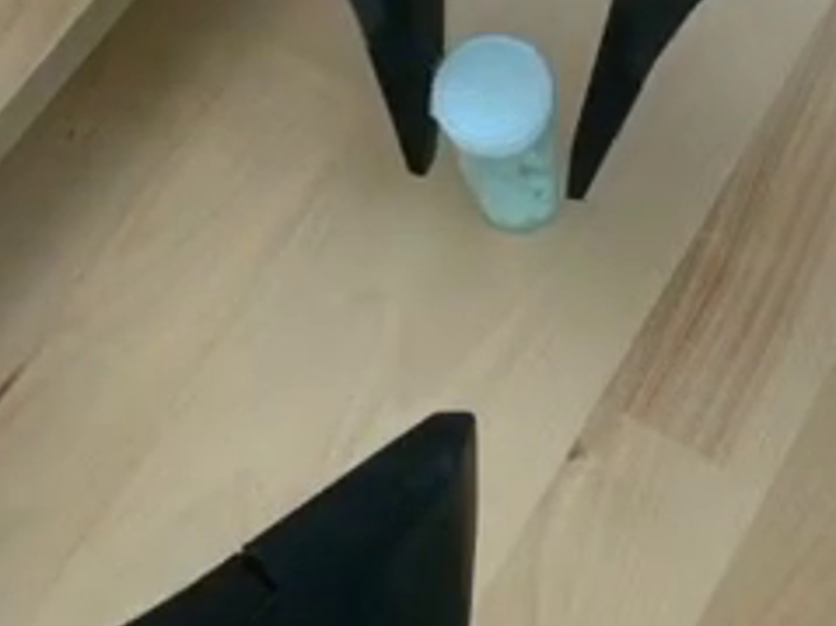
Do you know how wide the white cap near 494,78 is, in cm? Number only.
2.5
